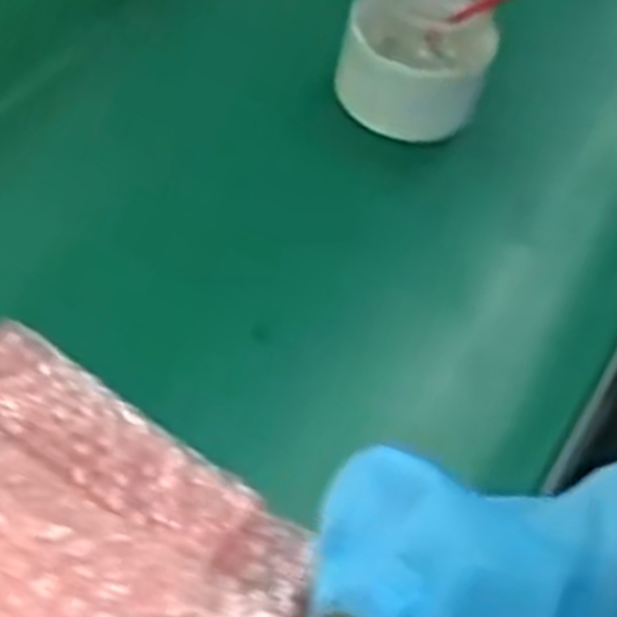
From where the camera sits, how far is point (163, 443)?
0.508 metres

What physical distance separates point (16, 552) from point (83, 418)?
5.30 inches

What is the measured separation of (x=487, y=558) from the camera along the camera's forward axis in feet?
1.291

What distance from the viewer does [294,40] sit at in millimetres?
887

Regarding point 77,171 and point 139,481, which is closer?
point 139,481

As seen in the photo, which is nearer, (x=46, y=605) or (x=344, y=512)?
(x=46, y=605)

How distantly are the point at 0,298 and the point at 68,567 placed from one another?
44.1 cm

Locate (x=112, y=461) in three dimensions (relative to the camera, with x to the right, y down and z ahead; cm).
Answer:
(-8.6, 6.7, 50.1)

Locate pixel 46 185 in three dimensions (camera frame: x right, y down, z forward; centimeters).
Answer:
(-17.1, -8.0, 74.2)

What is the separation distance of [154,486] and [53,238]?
12.42 inches

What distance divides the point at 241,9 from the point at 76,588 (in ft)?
1.953

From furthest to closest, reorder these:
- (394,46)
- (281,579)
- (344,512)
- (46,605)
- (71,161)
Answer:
(71,161) > (394,46) > (281,579) > (344,512) > (46,605)

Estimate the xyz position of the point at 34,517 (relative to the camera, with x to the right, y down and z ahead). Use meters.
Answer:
(-0.094, 0.072, 0.388)

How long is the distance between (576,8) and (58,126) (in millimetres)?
373

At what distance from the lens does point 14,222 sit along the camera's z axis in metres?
0.758

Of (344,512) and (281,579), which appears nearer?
(344,512)

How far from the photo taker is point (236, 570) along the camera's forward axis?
0.486 m

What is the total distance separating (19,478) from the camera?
400 mm

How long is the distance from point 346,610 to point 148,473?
13.1 centimetres

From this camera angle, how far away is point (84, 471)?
19.54 inches

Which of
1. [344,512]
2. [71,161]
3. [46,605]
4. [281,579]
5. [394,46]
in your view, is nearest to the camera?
[46,605]

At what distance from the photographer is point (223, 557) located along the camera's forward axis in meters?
0.486

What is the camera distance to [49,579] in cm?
37.5
